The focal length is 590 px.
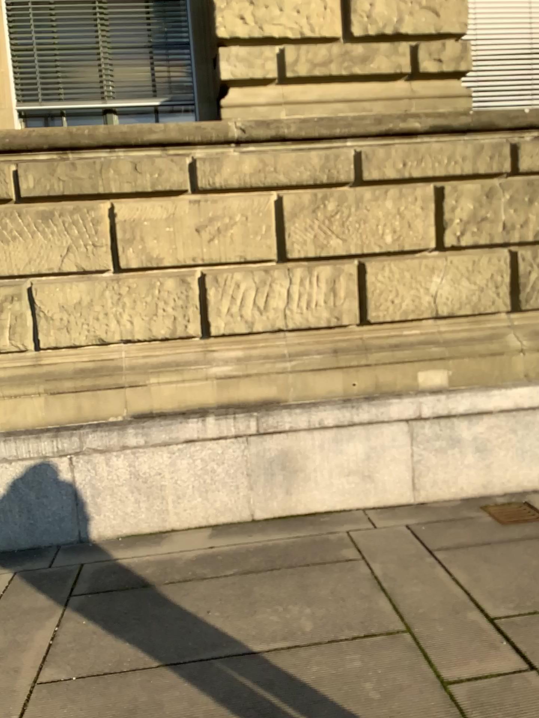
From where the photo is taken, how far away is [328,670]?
247cm

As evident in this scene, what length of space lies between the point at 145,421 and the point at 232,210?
1.59 metres

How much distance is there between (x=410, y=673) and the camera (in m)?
2.43

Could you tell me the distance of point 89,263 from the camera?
406 cm

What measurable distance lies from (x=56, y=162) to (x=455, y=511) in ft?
11.8

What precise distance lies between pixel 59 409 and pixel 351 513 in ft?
7.02

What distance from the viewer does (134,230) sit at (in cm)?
407

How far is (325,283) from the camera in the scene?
4.28 m

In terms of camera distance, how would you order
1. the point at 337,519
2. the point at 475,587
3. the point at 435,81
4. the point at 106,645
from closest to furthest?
the point at 106,645 < the point at 475,587 < the point at 337,519 < the point at 435,81

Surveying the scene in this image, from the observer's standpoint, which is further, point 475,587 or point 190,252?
point 190,252

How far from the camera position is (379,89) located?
425cm

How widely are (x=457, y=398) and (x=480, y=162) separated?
5.56 feet

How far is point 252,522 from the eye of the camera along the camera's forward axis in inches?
162

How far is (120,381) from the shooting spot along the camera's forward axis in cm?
410

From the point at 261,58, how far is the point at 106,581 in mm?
3562

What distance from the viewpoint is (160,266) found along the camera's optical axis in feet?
13.6

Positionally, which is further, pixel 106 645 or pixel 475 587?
pixel 475 587

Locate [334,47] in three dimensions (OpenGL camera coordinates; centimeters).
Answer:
(46, 221, -418)

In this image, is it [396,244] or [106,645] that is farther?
[396,244]

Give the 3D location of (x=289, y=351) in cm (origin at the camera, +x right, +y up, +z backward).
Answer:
(14, 6, -425)

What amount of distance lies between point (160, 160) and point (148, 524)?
2.51 metres

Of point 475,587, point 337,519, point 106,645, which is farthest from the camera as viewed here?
point 337,519

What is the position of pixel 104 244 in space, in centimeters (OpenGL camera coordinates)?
(-113, 79, -405)
